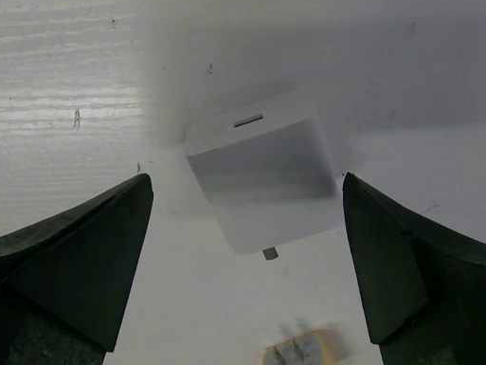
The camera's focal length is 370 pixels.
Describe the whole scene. A pale, boxy object with a thin dark slot near its top edge sits on a whitish, marked surface between two dark gripper fingers. Part of a yellowish object with a grey top shows at the bottom edge. The light is dim, with a broad shadow across the upper right.
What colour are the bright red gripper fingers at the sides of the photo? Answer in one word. Black
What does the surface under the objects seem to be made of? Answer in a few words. Possibly white-painted wood
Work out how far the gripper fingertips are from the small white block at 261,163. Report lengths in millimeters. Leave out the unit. 14
